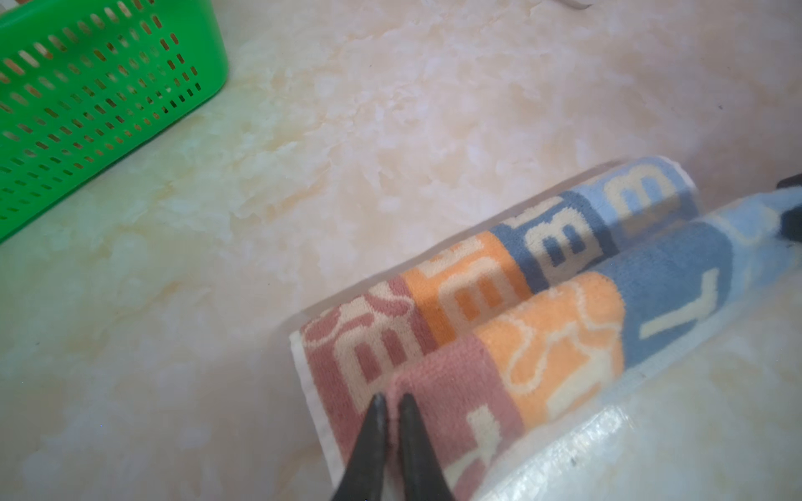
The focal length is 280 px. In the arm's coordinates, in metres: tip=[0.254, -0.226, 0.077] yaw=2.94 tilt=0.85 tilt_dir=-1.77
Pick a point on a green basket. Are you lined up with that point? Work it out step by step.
Green basket: at (107, 67)
Spot straight below the gripper: (389, 412)
Gap right in the image ~ -0.164 m
Gap up in the image ~ 0.169 m
Image right, in the arm's axes = (cos(yaw), sin(yaw)) = (cos(2.94), sin(2.94)) = (-0.980, 0.200)
Image up, in the arm's axes = (-sin(yaw), cos(yaw)) = (-0.200, -0.980)
Move = gap right * image right + gap up * image up = -0.164 * (-0.980, 0.200) + 0.169 * (-0.200, -0.980) = (0.127, -0.198) m
Target = tip + move = (0.254, -0.226) + (0.127, -0.198) = (0.381, -0.424) m
Distance to move = sqrt(0.127**2 + (-0.198)**2) = 0.235 m
Lined up (within 0.02 m)? 0.235 >= 0.02, so no
